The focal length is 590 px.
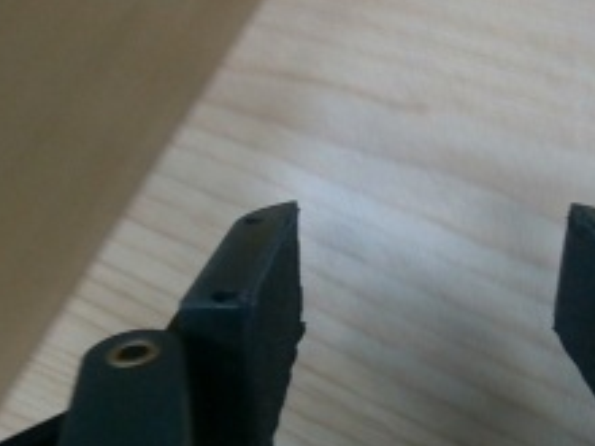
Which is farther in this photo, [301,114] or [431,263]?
[301,114]

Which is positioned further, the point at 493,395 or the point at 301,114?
the point at 301,114

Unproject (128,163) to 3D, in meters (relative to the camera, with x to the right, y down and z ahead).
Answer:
(-0.039, -0.014, 0.144)

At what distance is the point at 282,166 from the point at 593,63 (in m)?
0.084

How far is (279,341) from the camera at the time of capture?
0.087 metres

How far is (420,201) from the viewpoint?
13.5 centimetres

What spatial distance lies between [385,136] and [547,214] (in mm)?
43

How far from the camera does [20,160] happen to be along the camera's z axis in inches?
4.60

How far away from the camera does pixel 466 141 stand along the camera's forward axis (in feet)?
0.458

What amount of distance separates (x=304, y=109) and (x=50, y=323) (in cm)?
7.8

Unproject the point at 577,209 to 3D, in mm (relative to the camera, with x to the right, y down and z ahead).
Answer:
(45, -2, 90)

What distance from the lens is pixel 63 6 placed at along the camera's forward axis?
113 millimetres

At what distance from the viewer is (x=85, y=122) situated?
0.128 meters

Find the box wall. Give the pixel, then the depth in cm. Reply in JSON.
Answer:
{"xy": [4, 120], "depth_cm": 11.1}

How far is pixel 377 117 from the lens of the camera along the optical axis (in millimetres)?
147

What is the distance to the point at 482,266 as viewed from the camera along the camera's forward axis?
0.414 feet

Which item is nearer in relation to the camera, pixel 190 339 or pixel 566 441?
pixel 190 339

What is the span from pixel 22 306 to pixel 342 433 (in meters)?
0.072
